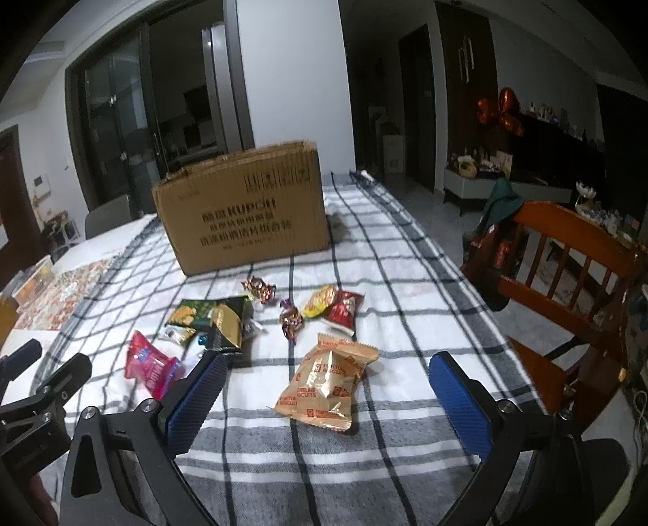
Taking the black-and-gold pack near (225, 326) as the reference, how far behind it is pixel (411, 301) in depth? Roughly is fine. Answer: 37 millimetres
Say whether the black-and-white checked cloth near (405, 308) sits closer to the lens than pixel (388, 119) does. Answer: yes
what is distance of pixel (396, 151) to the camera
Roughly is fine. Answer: 3159 millimetres
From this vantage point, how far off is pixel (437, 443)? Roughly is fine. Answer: 143 millimetres
